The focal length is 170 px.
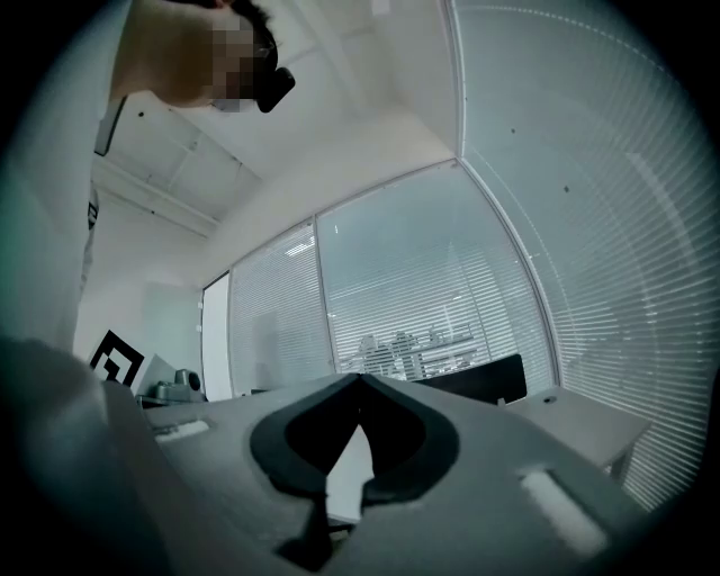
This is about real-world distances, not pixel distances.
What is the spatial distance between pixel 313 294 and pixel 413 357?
2.399ft

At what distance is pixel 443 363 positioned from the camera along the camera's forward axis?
2.458 feet

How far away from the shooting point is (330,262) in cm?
112.3

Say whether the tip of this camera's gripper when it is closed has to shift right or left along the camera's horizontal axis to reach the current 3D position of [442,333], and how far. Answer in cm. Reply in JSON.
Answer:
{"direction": "right", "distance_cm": 41.5}

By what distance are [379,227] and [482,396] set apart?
1.091m

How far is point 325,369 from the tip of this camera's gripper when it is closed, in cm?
98.3

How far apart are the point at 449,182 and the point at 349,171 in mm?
807

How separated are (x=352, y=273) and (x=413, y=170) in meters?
0.865

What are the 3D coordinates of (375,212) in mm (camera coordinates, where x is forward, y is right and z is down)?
(1090, 95, -511)

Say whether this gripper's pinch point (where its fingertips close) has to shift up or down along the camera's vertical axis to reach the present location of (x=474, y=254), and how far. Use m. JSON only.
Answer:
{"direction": "up", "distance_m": 0.229}

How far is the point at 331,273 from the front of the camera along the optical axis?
43.24 inches

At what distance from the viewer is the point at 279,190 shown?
1.563 m

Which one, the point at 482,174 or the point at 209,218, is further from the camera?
the point at 209,218

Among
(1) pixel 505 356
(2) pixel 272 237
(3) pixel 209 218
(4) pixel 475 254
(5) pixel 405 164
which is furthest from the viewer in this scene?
(3) pixel 209 218

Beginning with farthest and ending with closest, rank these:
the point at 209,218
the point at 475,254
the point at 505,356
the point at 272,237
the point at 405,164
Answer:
the point at 209,218, the point at 272,237, the point at 405,164, the point at 475,254, the point at 505,356

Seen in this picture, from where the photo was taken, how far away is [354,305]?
3.246 feet

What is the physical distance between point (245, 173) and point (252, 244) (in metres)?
1.090

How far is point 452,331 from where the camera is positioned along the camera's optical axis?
2.527ft

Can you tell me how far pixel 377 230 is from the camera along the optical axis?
1050 mm

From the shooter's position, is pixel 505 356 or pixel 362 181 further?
pixel 362 181

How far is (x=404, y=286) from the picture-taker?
0.909 metres

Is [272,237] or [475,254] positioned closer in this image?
[475,254]

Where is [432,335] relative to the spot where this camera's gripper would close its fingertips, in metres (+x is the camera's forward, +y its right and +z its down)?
(0.695, 0.367, 0.191)

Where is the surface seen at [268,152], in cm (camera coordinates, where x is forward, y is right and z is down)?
(154.8, -110.0, -160.4)

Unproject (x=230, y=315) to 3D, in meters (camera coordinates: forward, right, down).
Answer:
(1.431, -1.301, 0.279)

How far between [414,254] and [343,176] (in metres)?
0.944

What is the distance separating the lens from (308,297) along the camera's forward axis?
112.2 centimetres
